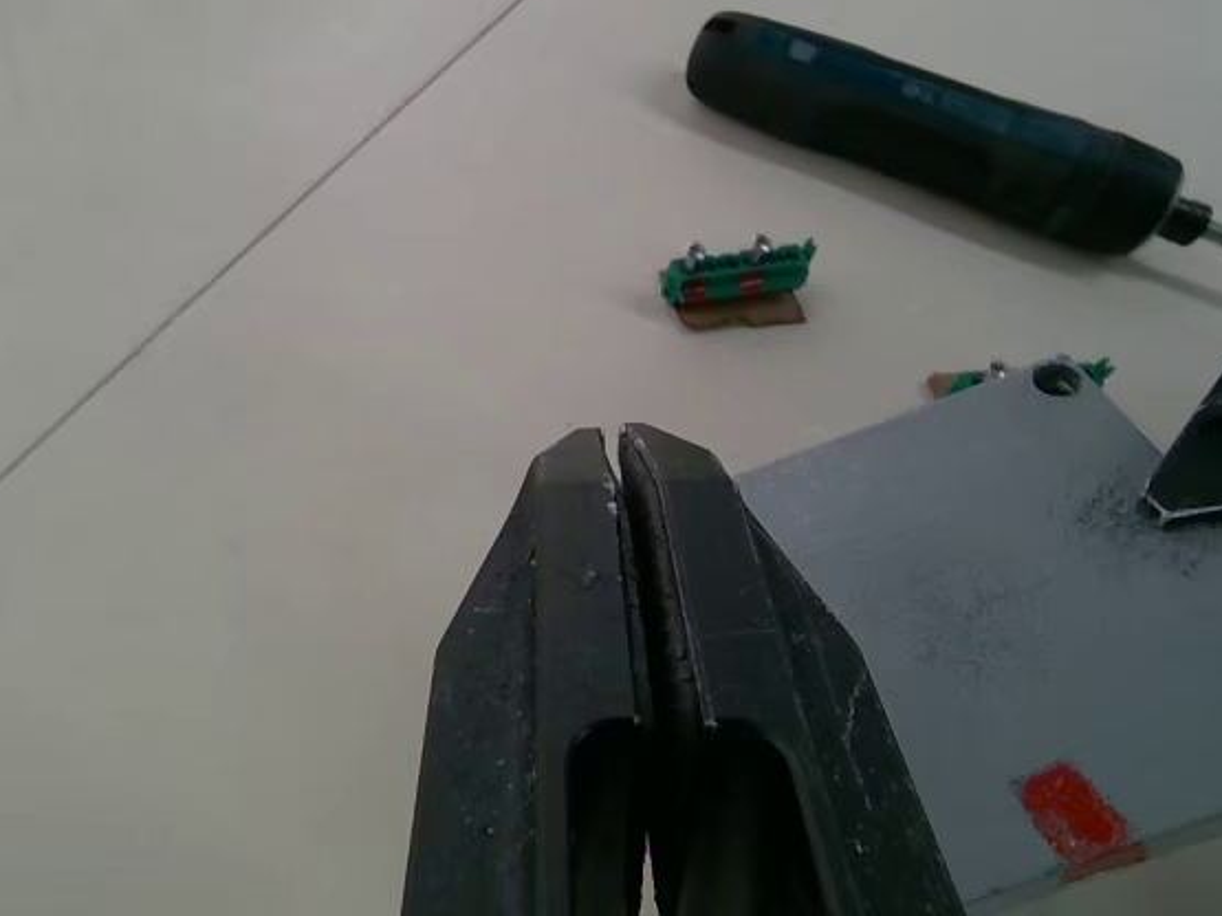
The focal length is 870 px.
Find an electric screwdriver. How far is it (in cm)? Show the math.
Location: (1079, 183)
Endpoints: (946, 194), (982, 90)
Apparent span = sqrt((982 - 946)^2 + (194 - 90)^2) = 110 px
Real span: about 3.6 cm
Distance from the camera = focal length * real span / apparent span = 870 * 3.6 / 110 = 28.5 cm
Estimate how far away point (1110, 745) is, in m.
0.115
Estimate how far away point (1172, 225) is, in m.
0.285
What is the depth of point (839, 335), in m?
0.270
